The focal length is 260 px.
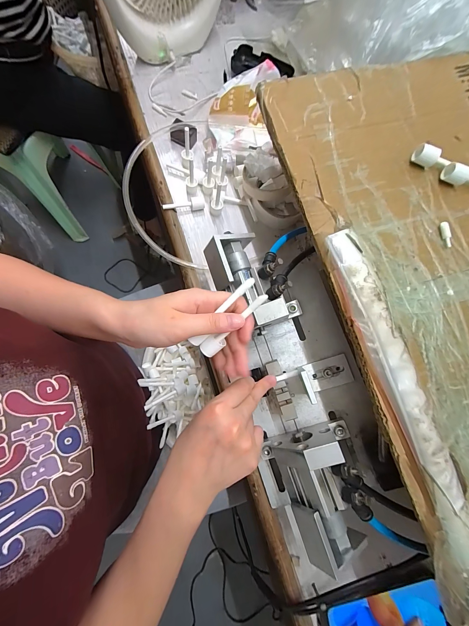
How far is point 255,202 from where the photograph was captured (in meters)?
0.406

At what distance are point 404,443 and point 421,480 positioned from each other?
1.23 inches

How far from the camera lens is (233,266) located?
320mm

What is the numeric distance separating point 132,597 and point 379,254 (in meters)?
0.395

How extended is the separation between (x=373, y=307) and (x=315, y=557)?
265 mm

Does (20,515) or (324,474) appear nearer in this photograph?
(20,515)

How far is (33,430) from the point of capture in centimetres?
18.5

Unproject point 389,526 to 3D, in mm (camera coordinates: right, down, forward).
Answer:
(158, 220, 262)

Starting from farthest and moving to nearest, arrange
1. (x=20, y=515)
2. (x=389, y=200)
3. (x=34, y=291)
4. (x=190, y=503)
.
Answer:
1. (x=389, y=200)
2. (x=34, y=291)
3. (x=190, y=503)
4. (x=20, y=515)

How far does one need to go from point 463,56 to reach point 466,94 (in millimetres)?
60

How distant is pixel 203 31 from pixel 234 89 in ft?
0.538

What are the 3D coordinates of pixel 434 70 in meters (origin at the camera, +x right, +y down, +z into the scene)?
(0.258, -0.311, 0.353)

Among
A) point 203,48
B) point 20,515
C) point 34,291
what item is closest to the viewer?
point 20,515

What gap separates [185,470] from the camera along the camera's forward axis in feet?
0.719

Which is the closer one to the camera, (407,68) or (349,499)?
(349,499)

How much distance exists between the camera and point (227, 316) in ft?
0.767

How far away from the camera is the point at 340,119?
0.315m

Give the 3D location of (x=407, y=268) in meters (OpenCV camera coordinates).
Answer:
(0.178, -0.045, 0.274)

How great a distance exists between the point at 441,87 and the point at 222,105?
293mm

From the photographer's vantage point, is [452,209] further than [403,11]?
No

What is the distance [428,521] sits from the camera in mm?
217

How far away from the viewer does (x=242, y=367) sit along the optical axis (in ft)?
0.770

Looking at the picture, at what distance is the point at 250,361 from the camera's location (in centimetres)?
34.9
